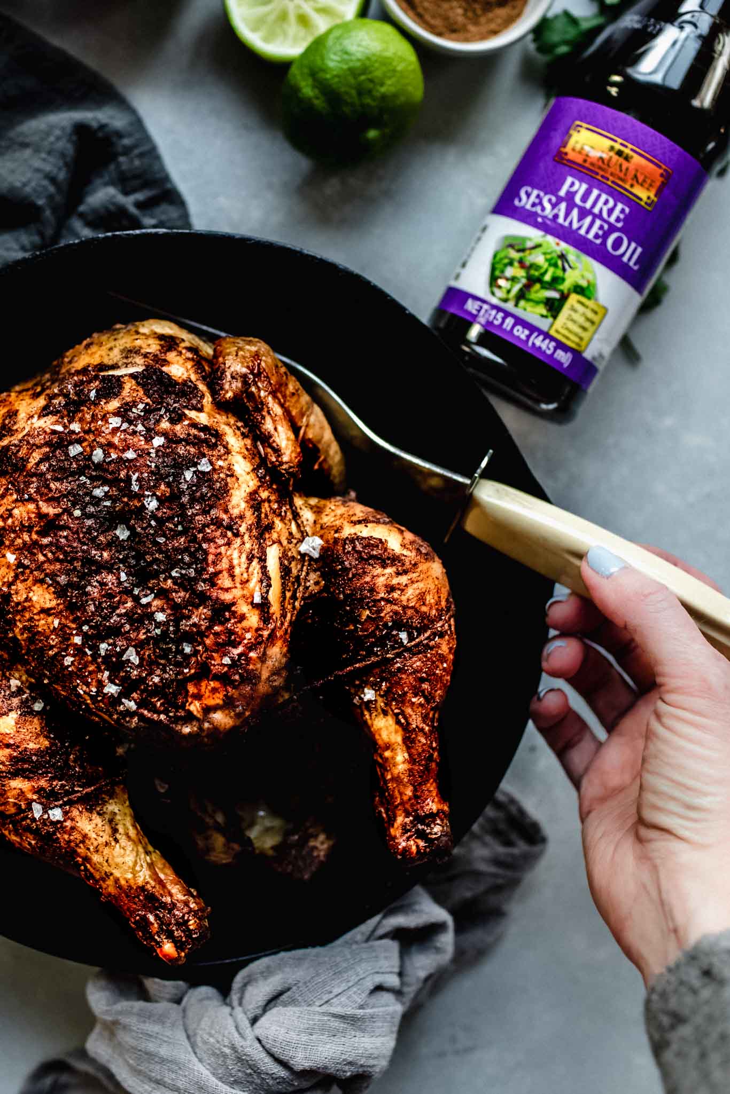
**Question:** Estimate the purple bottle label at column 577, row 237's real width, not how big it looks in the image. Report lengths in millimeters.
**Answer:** 63 millimeters

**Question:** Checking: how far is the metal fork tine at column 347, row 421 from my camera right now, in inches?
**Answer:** 18.4 inches

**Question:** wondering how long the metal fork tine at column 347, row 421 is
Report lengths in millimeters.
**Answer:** 149 millimeters

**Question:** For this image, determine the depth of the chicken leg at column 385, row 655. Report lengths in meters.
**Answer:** 0.418 meters

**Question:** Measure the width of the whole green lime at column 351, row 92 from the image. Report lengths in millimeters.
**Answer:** 48 millimeters

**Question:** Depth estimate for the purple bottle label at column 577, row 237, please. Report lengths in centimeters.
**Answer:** 47.0 centimeters

